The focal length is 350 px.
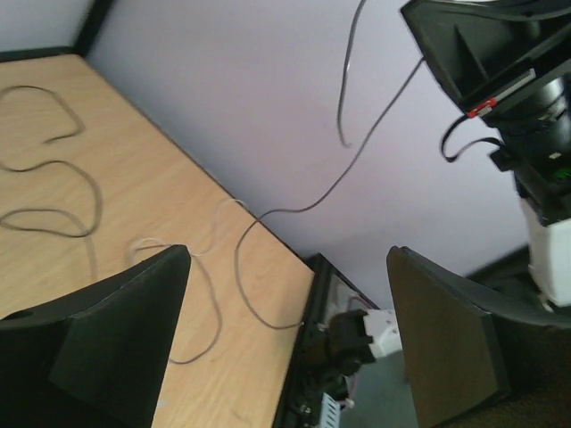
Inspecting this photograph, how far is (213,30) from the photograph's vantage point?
0.70 meters

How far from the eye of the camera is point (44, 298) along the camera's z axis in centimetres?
42.0

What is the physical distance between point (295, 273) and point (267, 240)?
99 millimetres

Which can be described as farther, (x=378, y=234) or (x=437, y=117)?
(x=378, y=234)

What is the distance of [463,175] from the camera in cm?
71.9

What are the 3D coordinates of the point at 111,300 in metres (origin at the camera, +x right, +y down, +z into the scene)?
(-0.042, 0.022, 0.087)

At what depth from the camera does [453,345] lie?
0.09 m

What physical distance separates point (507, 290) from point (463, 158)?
300 millimetres

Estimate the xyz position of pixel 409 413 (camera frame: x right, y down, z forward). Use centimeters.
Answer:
(27.9, 44.0, 75.4)

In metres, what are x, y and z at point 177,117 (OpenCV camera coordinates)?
(-0.241, -0.220, 0.809)

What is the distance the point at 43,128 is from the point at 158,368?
58.8cm

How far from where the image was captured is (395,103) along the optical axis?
0.68m

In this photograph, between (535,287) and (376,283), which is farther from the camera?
(376,283)

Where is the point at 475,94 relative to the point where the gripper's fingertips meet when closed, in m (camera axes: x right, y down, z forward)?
(0.151, -0.106, 0.107)

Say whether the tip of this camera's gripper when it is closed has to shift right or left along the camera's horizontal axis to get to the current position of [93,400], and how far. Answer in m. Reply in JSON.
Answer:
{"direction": "left", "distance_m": 0.036}

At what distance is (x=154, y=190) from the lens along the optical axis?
646 millimetres

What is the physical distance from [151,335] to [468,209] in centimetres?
78.4

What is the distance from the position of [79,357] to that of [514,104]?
30.1 centimetres

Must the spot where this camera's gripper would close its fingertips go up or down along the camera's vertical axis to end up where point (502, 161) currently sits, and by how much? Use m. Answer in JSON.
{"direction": "up", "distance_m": 0.067}

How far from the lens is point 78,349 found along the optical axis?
0.07m

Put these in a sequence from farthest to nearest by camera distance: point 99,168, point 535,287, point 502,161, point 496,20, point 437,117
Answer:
1. point 437,117
2. point 99,168
3. point 535,287
4. point 502,161
5. point 496,20

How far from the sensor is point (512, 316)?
0.07m

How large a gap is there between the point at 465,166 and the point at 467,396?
0.72 metres

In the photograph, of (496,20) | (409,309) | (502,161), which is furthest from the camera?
(502,161)

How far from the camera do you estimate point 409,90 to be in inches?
26.21

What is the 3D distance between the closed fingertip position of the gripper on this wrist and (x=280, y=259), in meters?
0.64

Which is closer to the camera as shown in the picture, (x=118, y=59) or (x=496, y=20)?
(x=496, y=20)
